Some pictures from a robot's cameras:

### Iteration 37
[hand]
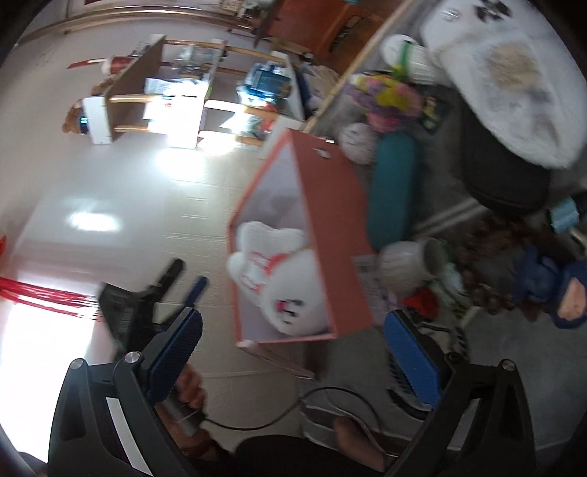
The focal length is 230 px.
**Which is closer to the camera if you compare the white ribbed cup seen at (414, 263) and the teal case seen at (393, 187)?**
The white ribbed cup


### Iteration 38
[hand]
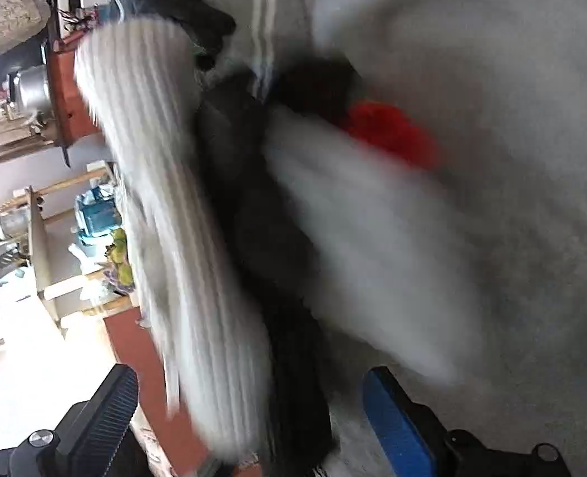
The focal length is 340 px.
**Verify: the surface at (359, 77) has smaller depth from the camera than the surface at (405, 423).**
No

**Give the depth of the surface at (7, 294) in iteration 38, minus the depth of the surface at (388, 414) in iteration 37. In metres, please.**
0.380 m

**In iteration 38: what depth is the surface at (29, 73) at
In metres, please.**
0.979 m


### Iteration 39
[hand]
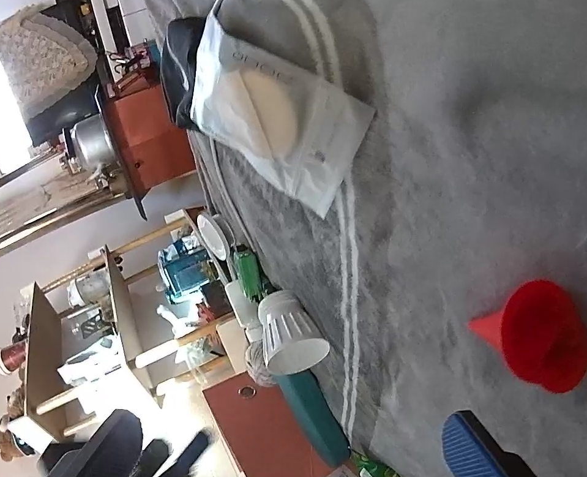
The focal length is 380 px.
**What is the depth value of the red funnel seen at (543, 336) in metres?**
0.081 m

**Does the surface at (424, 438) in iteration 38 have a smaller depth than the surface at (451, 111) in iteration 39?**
Yes

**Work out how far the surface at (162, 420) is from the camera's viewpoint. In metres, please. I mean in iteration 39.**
0.826 m

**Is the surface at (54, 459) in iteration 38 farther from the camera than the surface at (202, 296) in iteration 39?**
No

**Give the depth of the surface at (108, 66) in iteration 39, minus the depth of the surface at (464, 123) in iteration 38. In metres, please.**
1.677 m

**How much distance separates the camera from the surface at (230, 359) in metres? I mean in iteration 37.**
0.484 m

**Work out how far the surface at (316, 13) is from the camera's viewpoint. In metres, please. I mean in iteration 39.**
0.122 m

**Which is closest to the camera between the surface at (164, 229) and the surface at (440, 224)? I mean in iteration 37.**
The surface at (440, 224)

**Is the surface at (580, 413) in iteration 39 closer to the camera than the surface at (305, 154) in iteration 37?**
Yes

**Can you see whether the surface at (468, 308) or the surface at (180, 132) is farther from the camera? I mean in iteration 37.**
The surface at (180, 132)

